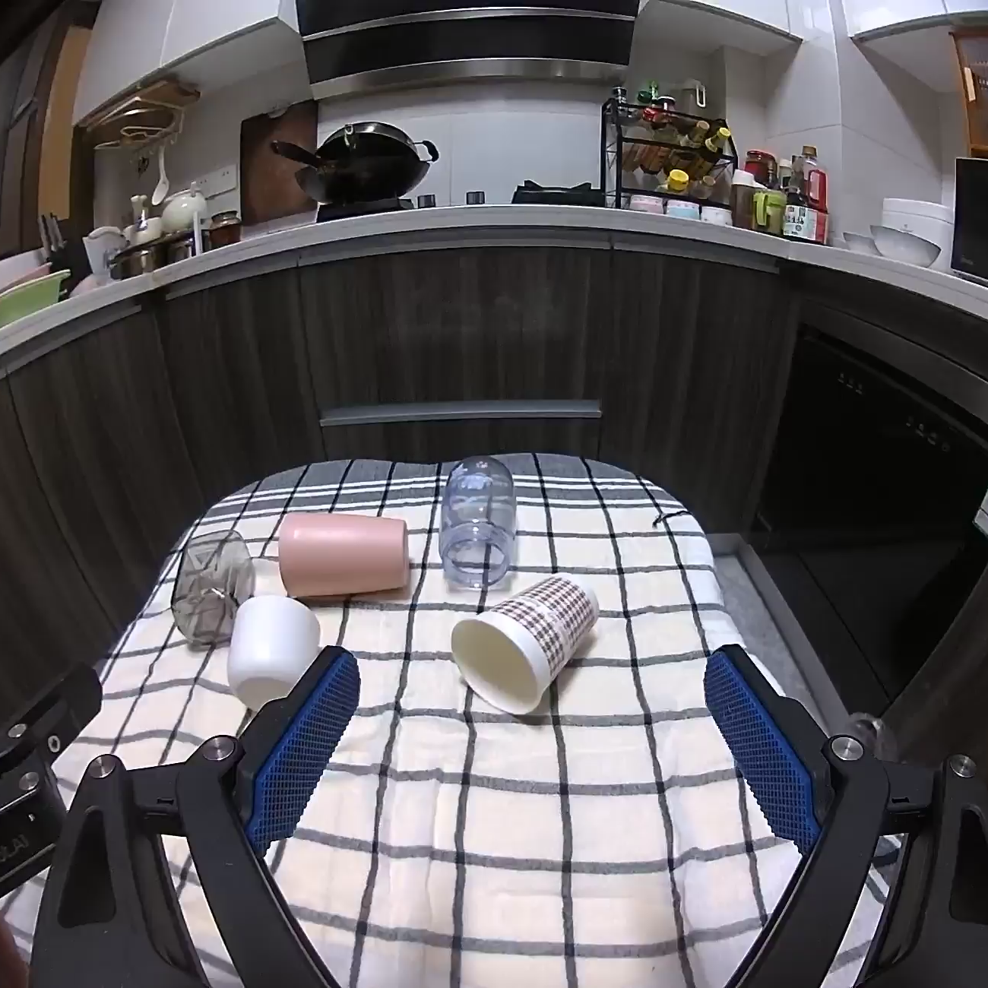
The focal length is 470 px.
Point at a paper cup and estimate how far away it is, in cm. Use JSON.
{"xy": [509, 650], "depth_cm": 27.0}
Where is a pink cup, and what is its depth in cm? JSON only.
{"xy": [327, 553], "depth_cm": 35.0}
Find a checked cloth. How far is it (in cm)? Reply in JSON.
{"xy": [590, 842], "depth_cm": 21.7}
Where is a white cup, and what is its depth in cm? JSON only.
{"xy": [277, 632], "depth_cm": 27.0}
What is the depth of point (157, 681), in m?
0.279
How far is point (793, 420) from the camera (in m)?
0.856
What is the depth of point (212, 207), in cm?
97.4
